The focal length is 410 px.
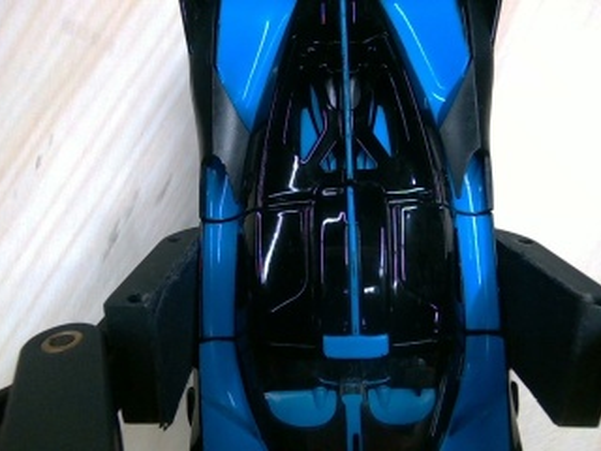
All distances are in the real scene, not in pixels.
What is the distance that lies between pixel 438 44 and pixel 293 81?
1.10 inches

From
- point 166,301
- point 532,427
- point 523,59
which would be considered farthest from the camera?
point 523,59

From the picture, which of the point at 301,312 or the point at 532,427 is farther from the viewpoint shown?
the point at 532,427

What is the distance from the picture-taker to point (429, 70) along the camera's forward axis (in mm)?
75

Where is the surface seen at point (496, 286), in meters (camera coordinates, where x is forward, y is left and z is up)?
(0.076, -0.037, -0.011)

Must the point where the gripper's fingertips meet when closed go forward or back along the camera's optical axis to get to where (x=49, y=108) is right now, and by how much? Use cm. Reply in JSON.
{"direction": "forward", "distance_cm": 2.0}

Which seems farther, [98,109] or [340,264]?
[98,109]

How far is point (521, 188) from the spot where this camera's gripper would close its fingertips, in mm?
57

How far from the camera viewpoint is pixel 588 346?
6.2cm

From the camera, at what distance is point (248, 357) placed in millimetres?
74

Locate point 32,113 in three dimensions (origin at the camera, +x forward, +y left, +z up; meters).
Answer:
(0.132, 0.087, 0.036)

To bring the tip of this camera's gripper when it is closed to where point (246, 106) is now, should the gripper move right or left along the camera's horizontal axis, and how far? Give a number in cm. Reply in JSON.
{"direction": "left", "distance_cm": 2.2}

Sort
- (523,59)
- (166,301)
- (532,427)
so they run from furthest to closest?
(523,59) > (532,427) > (166,301)

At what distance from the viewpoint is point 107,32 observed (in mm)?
135

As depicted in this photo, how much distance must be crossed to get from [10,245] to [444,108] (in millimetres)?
130

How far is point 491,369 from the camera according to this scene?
0.074 meters

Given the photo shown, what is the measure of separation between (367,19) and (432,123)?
0.076ft

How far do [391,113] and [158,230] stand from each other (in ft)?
0.262

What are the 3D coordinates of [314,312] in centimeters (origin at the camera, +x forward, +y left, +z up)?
(7.1, -0.2, -1.5)

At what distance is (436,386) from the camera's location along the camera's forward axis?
0.073 m

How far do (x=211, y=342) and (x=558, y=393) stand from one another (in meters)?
0.060

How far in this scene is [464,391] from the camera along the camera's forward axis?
0.073 m

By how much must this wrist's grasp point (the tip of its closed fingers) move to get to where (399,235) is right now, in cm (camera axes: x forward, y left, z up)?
(-4.0, -0.5, 0.5)

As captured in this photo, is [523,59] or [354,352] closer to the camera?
[354,352]

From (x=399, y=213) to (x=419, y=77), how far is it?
2.6cm

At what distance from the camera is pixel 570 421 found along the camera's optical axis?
66 mm

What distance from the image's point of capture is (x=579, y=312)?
62 mm
